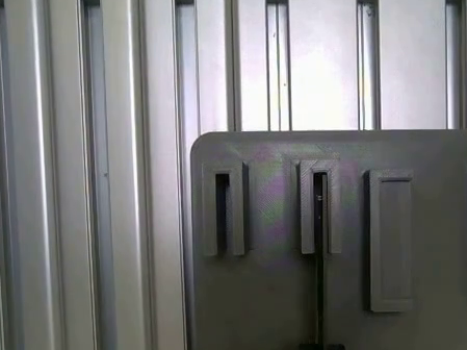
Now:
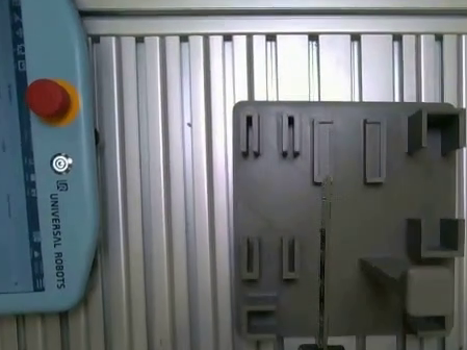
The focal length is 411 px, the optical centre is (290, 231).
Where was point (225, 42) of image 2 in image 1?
[179, 3]
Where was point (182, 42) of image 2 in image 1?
[88, 4]
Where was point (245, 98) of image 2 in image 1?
[220, 116]
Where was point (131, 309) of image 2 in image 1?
out of view
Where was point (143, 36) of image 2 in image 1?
out of view
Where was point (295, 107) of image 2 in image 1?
[325, 136]
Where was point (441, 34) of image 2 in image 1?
out of view
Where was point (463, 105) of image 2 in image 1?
out of view
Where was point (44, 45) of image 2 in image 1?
out of view
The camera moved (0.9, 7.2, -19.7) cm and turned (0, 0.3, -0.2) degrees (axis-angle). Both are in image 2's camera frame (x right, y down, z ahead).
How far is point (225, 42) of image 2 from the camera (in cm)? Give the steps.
In image 1: (179, 3)
Lens distortion: small
Without the rotation = (179, 3) rotated by (0, -0.3, 0.2) degrees = (177, 2)
Disparity in x = 177 − 225 = -48 px
Pixels from centre = 177 − 290 = -113 px
Depth = (focal length × move right − pixels from centre × move ahead) ÷ disparity = (411 × 0.9 − (-113) × (-19.7)) ÷ (-48) = (369.9 − 2226.1) ÷ (-48) = -1856.2 ÷ (-48) = 38.7 cm
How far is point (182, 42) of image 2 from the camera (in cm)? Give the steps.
In image 1: (88, 4)
Lens distortion: small
Without the rotation = (88, 4) rotated by (0, -0.3, 0.2) degrees = (86, 3)
Disparity in x = 86 − 182 = -96 px
Pixels from centre = 86 − 290 = -204 px
Depth = (focal length × move right − pixels from centre × move ahead) ÷ disparity = (411 × 0.9 − (-204) × (-19.7)) ÷ (-96) = (369.9 − 4018.8) ÷ (-96) = -3648.9 ÷ (-96) = 38.0 cm
